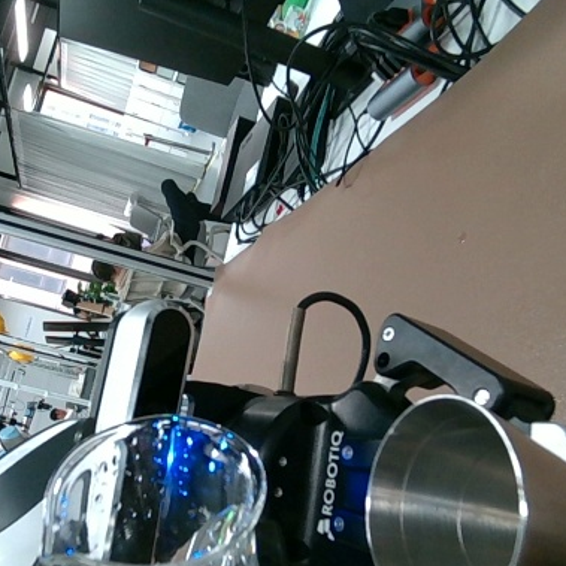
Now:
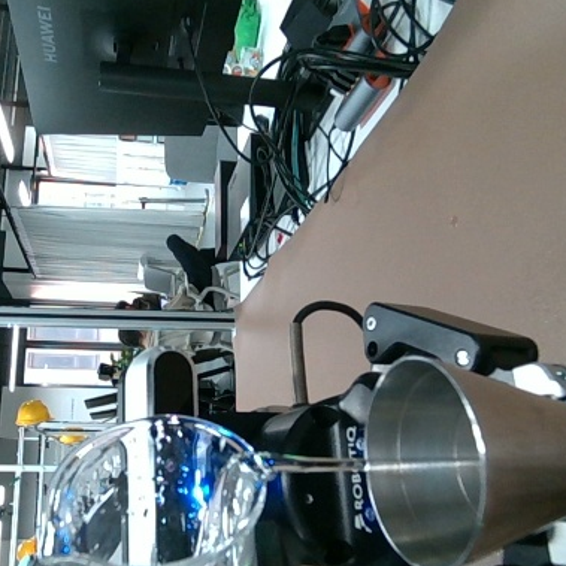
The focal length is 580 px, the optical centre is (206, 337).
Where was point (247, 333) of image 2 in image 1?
[223, 296]
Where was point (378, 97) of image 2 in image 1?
[418, 93]
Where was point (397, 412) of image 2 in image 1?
moved
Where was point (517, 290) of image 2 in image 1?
[506, 320]
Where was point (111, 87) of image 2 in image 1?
[149, 8]
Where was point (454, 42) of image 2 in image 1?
[511, 57]
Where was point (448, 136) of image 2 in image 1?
[479, 151]
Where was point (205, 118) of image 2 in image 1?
[237, 69]
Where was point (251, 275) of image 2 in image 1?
[242, 239]
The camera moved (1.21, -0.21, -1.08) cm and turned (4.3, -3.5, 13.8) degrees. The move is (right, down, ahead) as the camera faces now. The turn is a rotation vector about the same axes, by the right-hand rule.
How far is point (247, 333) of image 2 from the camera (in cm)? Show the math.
Match in image 1: (223, 296)
Lens distortion: small
Corrected for the turn = (223, 296) rotated by (-4.3, 3.5, -13.8) degrees = (253, 332)
Disparity in x = 253 - 247 = 6 px, too small to triangulate
Estimated depth: about 128.4 cm
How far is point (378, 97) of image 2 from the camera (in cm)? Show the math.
Match in image 1: (418, 93)
Lens distortion: small
Corrected for the turn = (418, 93) rotated by (-4.3, 3.5, -13.8) degrees = (392, 91)
Disparity in x = 392 - 378 = 14 px
Pixels from centre = 392 - 206 = 186 px
Depth = (focal length * move right - pixels from centre * move ahead) / disparity = (580 * 1.21 - 186 * (-1.08)) / 14 = (701.8 - (-200.88)) / 14 = 902.68 / 14 = 64.5 cm
